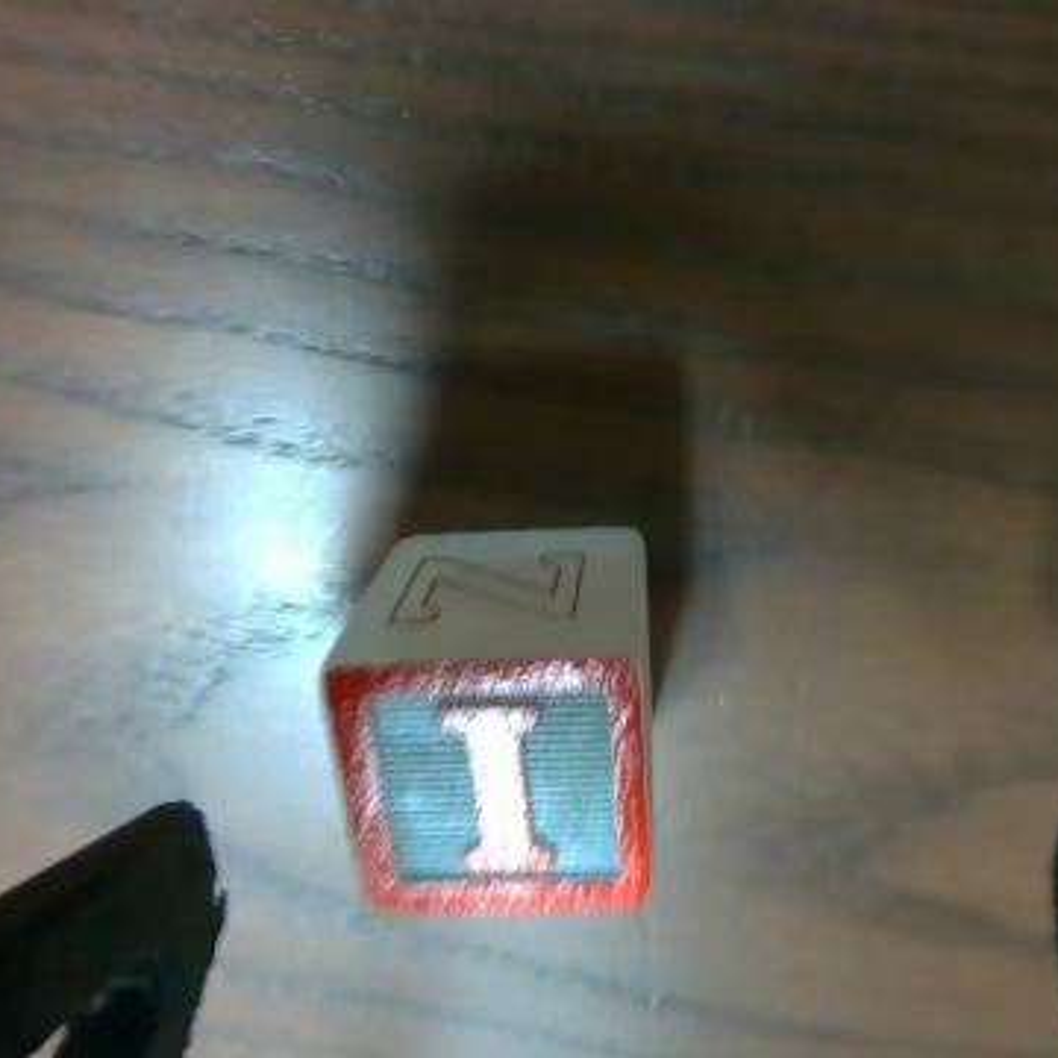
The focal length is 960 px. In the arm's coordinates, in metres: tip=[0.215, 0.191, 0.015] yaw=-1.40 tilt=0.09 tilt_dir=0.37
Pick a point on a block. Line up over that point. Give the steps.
Block: at (489, 662)
Spot straight below the gripper: (618, 874)
Error right in the picture ≈ -0.012 m
Error up in the picture ≈ 0.024 m
Picture right, in the arm's axes = (cos(yaw), sin(yaw)) = (cos(-1.40), sin(-1.40)) = (0.170, -0.985)
Picture up, in the arm's axes = (-sin(yaw), cos(yaw)) = (0.985, 0.170)
Move = error right · picture right + error up · picture up = -0.012 · (0.170, -0.985) + 0.024 · (0.985, 0.170) = (0.022, 0.016) m
New position = tip + move = (0.215, 0.191) + (0.022, 0.016) = (0.237, 0.207) m
Distance to move = √(0.022² + 0.016²) = 0.027 m
Lined up to begin with (within 0.02 m)? 0.027 ≥ 0.02, so no
